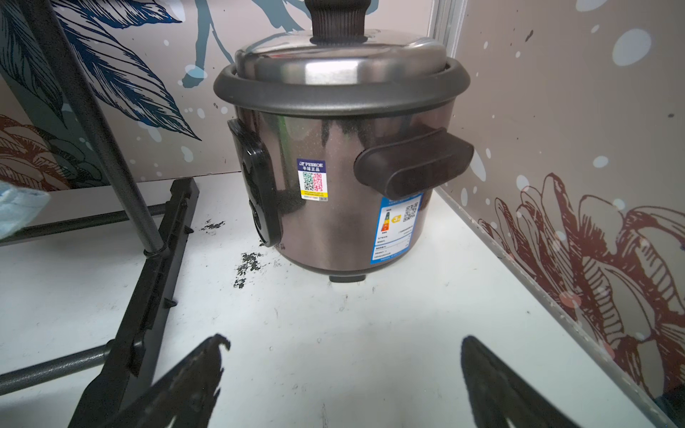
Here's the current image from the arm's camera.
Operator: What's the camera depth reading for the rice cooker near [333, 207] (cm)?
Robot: 17.9 cm
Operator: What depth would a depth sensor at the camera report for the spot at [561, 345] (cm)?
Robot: 20.2 cm
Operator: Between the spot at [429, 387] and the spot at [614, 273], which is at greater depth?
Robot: the spot at [614, 273]
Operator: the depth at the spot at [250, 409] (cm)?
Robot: 16.8 cm
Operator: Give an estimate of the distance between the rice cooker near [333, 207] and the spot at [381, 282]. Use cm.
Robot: 11.3 cm
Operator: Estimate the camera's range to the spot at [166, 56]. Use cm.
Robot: 36.6 cm
